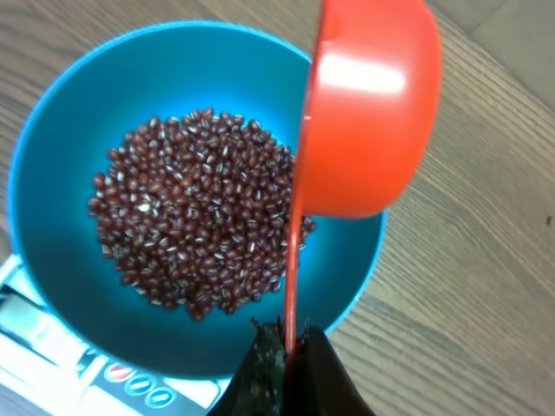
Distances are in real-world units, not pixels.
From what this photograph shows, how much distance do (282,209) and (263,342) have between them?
5.85 inches

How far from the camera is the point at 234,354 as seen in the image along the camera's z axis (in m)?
0.183

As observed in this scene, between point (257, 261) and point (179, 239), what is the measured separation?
0.148ft

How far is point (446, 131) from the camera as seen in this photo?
326 mm

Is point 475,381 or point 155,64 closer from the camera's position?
point 155,64

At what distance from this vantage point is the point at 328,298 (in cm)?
19.2

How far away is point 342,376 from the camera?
6.6 centimetres

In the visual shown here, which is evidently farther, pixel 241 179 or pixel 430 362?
pixel 430 362

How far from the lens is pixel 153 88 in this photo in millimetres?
210

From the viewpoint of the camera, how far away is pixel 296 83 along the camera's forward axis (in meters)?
0.206

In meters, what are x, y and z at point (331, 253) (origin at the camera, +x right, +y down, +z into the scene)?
(0.032, 0.026, 0.217)

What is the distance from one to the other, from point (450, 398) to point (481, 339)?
54mm

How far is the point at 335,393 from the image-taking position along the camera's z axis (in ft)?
0.196

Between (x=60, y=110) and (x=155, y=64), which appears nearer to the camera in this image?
(x=60, y=110)

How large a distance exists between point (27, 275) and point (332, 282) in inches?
5.39

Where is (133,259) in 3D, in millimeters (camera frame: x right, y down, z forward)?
(-77, 28, 208)

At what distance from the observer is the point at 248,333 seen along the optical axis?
20.7 centimetres

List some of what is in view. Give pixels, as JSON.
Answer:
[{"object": "red scoop", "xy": [374, 116]}]
